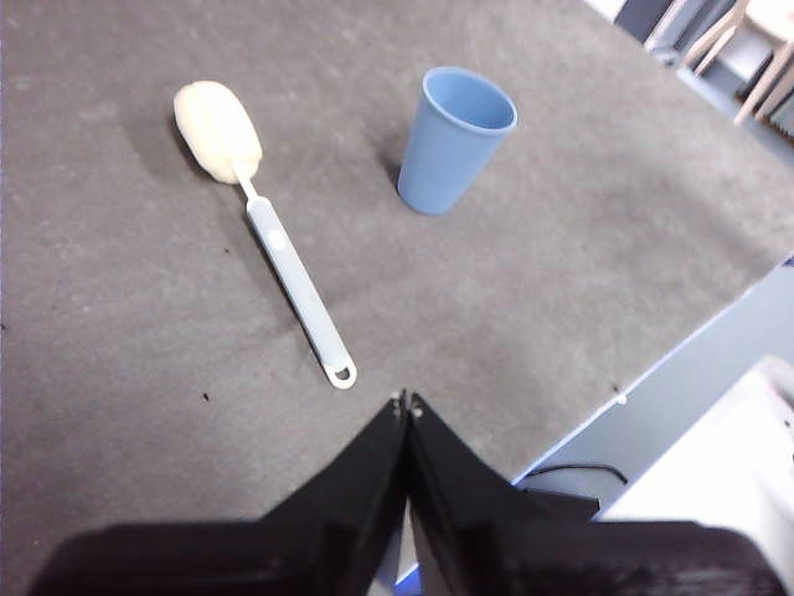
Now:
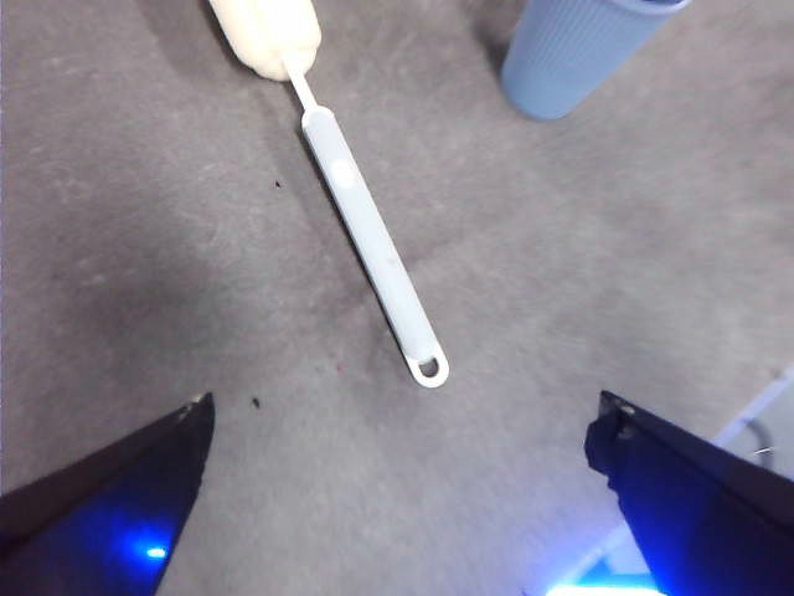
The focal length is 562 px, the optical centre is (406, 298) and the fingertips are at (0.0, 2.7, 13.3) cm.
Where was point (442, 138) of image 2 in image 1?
[353, 224]
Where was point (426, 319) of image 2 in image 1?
[339, 338]
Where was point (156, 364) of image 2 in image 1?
[129, 368]
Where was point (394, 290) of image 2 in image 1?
[314, 318]
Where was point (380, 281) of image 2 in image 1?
[303, 311]
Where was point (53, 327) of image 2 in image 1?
[50, 341]
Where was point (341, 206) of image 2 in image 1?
[275, 263]
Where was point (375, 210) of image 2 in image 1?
[300, 264]
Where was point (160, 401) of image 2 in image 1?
[132, 393]
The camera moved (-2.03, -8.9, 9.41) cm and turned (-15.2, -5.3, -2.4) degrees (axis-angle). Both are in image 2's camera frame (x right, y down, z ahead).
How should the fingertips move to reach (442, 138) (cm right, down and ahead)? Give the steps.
Same point in image 1: (353, 224)
Lens distortion: small
Corrected for the turn = (353, 224) rotated by (15.2, 5.3, 2.4) degrees = (410, 62)
Parallax in y = 62 - 138 = -76 px
Pixels from centre = 62 - 298 = -236 px
Depth = (focal length * move down - pixels from centre * move ahead) / parallax = (562 * (-8.9) - (-236) * 9.41) / (-76) = (-5001.8 - (-2220.76)) / (-76) = -2781.04 / (-76) = 36.6 cm
Right of the camera = (x - centre x) * depth / focal length = (442 - 406) * 36.6 / 562 = 2.3 cm
Down from the camera = (y - centre y) * depth / focal length = (138 - 298) * 36.6 / 562 = -10.4 cm
Offset = (right, down, depth) - fingertips = (2.3, -10.4, 36.6) - (0.0, 2.7, 13.3) = (2.3, -13.1, 23.3) cm
Is that point where the fingertips would close? no
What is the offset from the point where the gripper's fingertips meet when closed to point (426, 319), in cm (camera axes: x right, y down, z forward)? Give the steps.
Same point in image 1: (339, 338)
Lens distortion: small
Corrected for the turn = (339, 338) rotated by (15.2, 5.3, 2.4) degrees = (392, 186)
Parallax in y = 186 - 319 = -133 px
Pixels from centre = 186 - 298 = -112 px
Depth = (focal length * move down - pixels from centre * move ahead) / parallax = (562 * (-8.9) - (-112) * 9.41) / (-133) = (-5001.8 - (-1053.92)) / (-133) = -3947.88 / (-133) = 29.7 cm
Right of the camera = (x - centre x) * depth / focal length = (426 - 406) * 29.7 / 562 = 1.1 cm
Down from the camera = (y - centre y) * depth / focal length = (319 - 298) * 29.7 / 562 = 1.1 cm
Offset = (right, down, depth) - fingertips = (1.1, 1.1, 29.7) - (0.0, 2.7, 13.3) = (1.1, -1.6, 16.4) cm
Is that point where the fingertips would close? no
